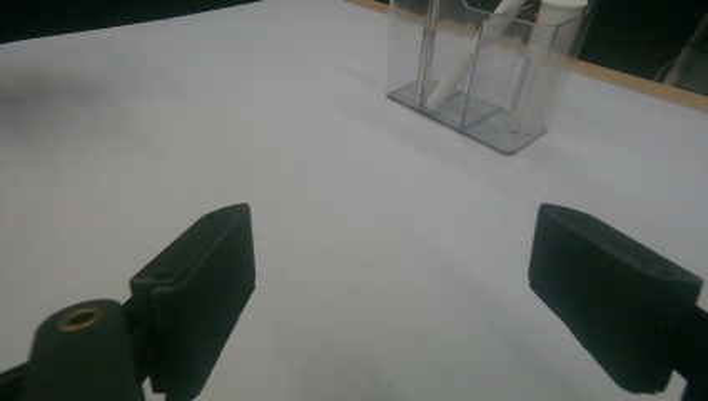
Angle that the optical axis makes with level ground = 42°
